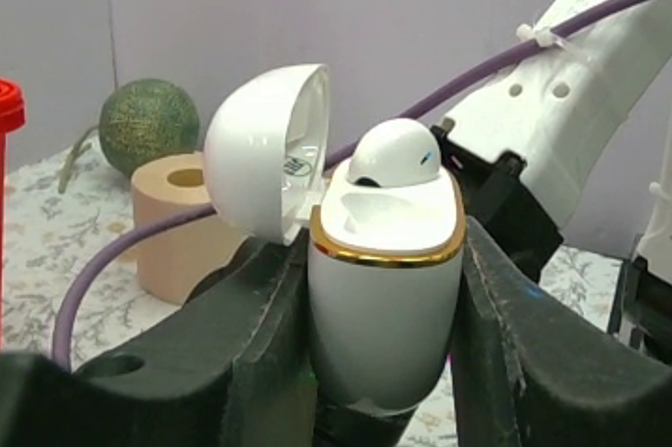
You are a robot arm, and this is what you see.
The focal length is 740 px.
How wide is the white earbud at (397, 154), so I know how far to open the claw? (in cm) 1.5 cm
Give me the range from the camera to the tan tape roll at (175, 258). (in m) 0.658 m
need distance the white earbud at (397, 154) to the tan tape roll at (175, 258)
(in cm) 57.7 cm
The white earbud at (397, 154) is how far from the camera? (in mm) 126 mm
